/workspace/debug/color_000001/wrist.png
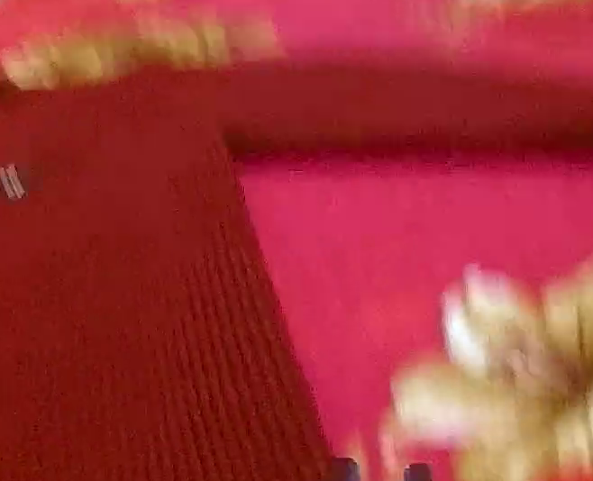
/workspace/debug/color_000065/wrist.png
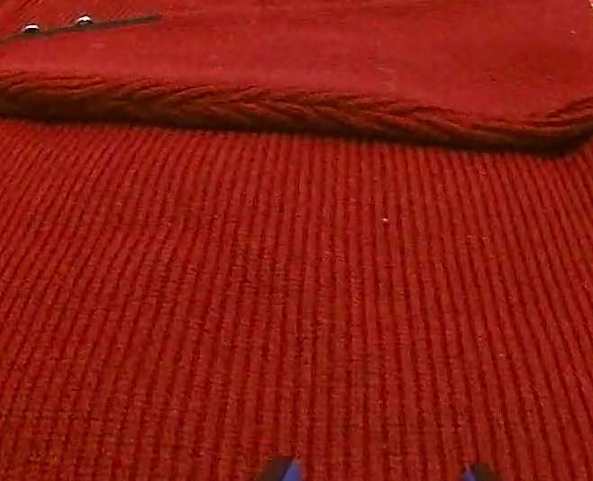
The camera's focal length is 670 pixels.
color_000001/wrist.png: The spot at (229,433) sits 24.8cm from the camera.
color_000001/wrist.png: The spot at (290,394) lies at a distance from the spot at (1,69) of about 63.8cm.
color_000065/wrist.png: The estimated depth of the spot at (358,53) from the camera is 36.8cm.
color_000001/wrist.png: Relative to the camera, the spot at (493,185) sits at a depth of 37.9cm.
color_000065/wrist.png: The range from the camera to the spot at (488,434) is 17.7cm.
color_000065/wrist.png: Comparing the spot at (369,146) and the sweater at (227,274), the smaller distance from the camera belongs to the sweater at (227,274).
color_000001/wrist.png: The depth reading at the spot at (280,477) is 22.9cm.
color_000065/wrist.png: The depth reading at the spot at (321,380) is 19.4cm.
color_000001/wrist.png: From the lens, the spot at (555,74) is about 52.0cm away.
